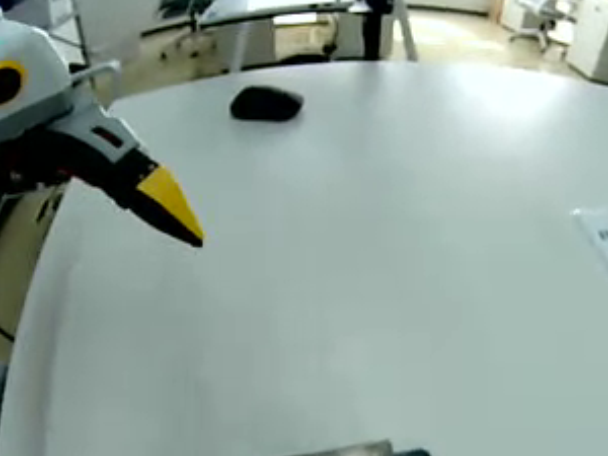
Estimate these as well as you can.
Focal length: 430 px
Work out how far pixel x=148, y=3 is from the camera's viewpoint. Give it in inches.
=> Roughly 129.8 in
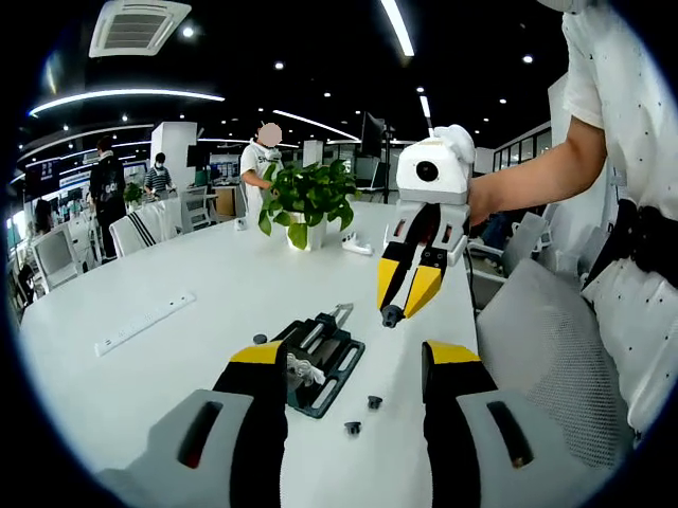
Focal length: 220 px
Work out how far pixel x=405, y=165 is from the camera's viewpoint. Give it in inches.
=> Roughly 8.4 in
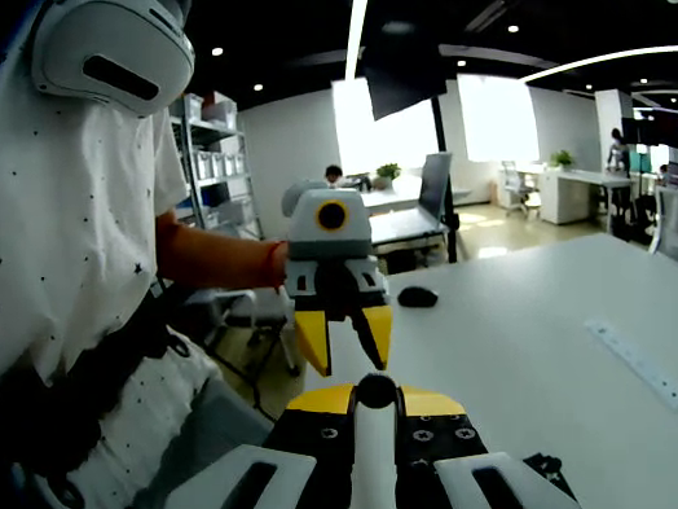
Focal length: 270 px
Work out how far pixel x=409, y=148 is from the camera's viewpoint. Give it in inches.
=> Roughly 162.2 in
